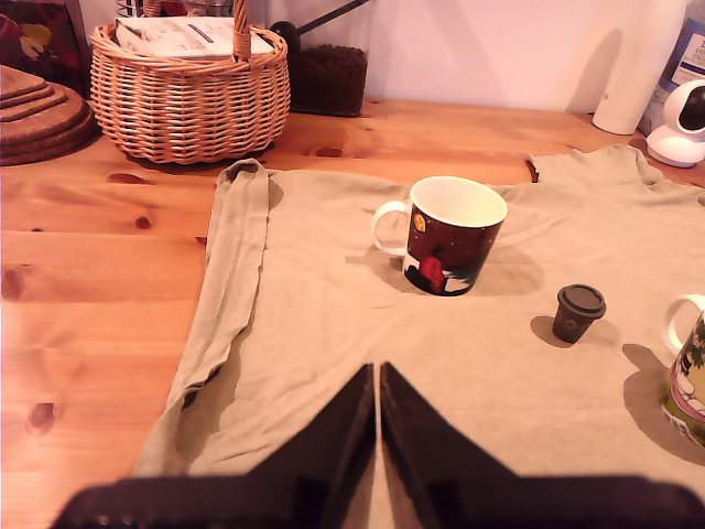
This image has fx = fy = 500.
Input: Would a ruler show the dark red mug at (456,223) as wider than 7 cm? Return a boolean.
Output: true
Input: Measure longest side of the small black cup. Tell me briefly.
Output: The longest visible dimension of the small black cup is 4.7 cm.
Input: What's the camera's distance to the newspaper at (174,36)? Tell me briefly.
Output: Along the camera's viewing axis, the newspaper at (174,36) is 53.2 cm out.
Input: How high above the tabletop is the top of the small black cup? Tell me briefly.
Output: The top of the small black cup is 3.7 cm above the tabletop.
